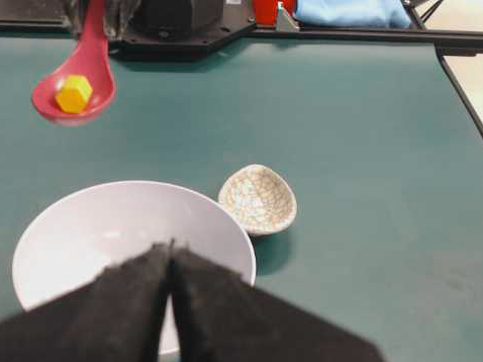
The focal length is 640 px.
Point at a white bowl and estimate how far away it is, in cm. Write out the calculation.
Pixel: (84, 244)
Edges: (15, 252), (240, 227)
Span in the image = sqrt((240 - 15)**2 + (252 - 227)**2) = 226 px
Real span ~ 15.7 cm
Depth = focal length * real span / span in the image = 640 * 15.7 / 226 = 44.5 cm
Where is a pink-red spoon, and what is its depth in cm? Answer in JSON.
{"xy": [92, 56], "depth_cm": 32.8}
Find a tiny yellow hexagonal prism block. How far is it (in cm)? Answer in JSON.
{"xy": [74, 94], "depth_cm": 32.1}
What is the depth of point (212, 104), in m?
0.669
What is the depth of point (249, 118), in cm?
65.2
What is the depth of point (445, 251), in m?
0.522
